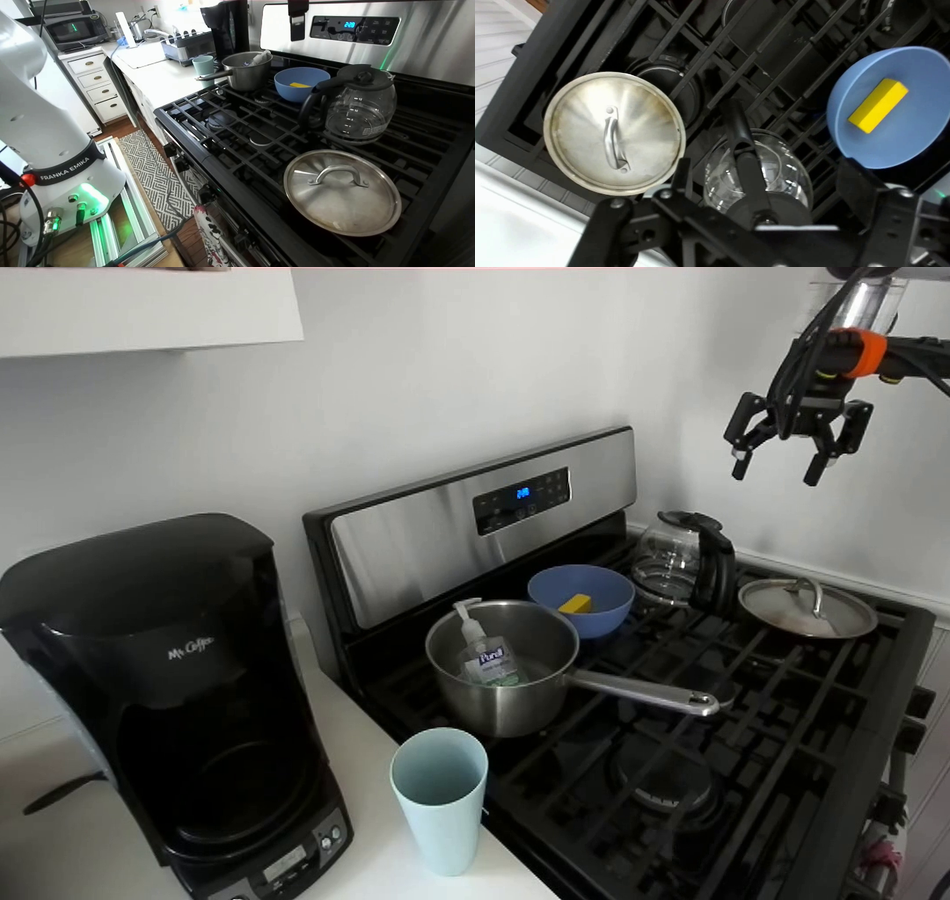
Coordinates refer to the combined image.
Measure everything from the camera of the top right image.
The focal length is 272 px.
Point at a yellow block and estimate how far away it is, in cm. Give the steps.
Position in the image: (878, 105)
Edge pixels: (868, 95), (888, 113)
Size in the image = sqrt((888 - 868)^2 + (113 - 95)^2) = 27 px
Physical size ≈ 3.8 cm
Depth = focal length * physical size / size in the image = 272 * 3.8 / 27 = 38.3 cm
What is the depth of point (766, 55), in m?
0.408
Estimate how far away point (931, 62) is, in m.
0.348
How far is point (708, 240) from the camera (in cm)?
8.4
